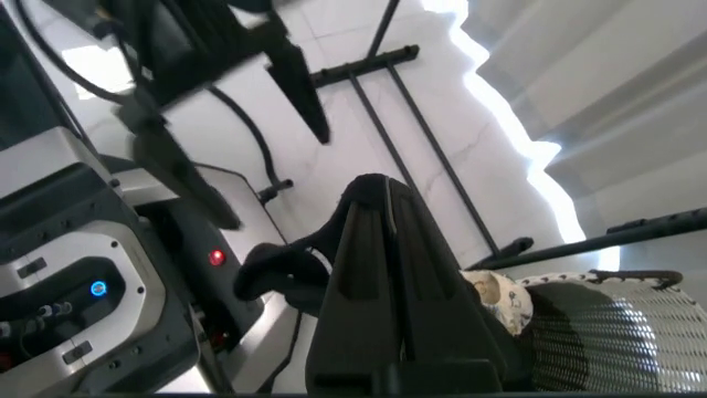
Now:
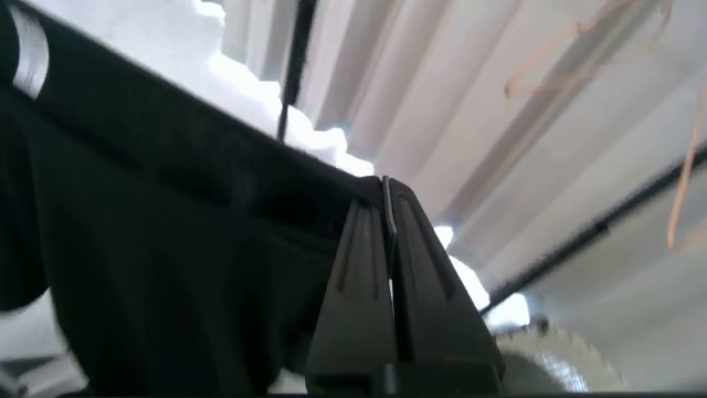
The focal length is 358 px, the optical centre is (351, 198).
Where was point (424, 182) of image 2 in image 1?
[552, 84]
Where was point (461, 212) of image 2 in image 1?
[585, 130]
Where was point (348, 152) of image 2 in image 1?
[467, 27]
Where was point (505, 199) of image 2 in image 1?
[656, 126]
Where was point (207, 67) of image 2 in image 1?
out of view
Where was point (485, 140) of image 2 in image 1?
[668, 41]
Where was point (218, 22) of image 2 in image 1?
out of view
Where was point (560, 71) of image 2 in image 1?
out of view
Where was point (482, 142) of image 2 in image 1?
[662, 42]
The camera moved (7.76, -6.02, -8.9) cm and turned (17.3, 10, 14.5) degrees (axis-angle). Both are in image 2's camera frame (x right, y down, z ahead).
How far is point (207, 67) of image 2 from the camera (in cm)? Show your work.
Same point in image 1: out of view, so can't triangulate
Depth by eye ≈ 160.6 cm
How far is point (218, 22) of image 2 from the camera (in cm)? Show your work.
Same point in image 1: out of view, so can't triangulate
Depth by eye ≈ 182.7 cm
